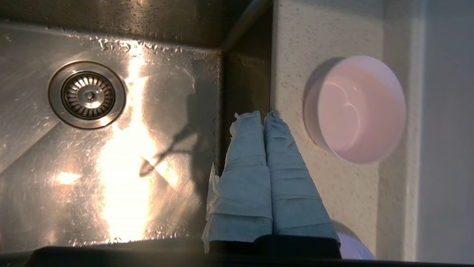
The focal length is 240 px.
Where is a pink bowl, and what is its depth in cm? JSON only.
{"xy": [357, 109], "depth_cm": 30.9}
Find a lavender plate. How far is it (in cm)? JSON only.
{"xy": [353, 248], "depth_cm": 29.3}
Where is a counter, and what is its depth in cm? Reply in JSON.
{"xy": [333, 185], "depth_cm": 31.0}
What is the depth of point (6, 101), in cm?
35.3
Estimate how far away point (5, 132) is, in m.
0.350
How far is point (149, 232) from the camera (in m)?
0.407
